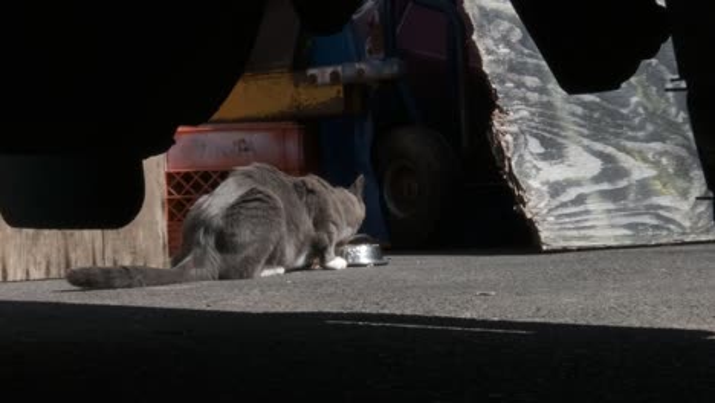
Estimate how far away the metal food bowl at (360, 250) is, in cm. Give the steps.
Opposite edges: (338, 250), (382, 250)
Physical size ≈ 24.8 cm
Size in the image = 382 - 338 = 44 px
Focal length ≈ 1510 px
Distance = focal length × physical size / size in the image = 1510 × 24.8 / 44 = 851.1 cm
